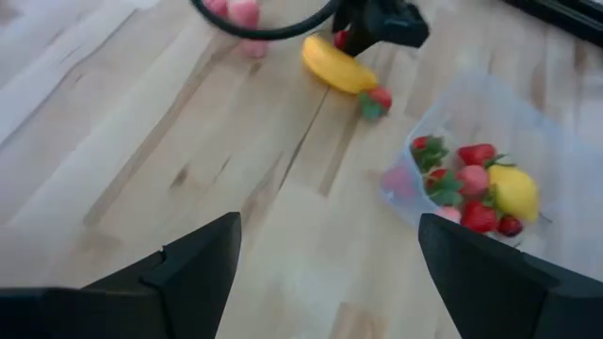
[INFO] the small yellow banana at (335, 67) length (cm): 8.5
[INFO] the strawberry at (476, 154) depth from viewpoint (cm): 31.1
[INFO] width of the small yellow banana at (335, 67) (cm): 3.5
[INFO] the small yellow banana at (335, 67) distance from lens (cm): 32.6
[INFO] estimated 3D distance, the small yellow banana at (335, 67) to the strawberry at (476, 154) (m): 0.172
